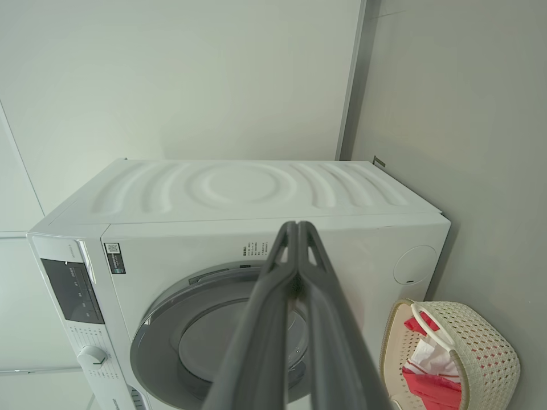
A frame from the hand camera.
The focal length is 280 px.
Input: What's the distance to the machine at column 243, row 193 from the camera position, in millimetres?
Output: 551 mm
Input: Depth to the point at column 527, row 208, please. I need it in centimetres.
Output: 42.8 cm
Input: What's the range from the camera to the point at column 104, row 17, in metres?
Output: 0.745 m
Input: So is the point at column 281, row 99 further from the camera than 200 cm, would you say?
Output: No
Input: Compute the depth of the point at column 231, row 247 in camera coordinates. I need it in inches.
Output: 18.9 in
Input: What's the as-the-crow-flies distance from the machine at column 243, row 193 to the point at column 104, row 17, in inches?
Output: 25.6 in
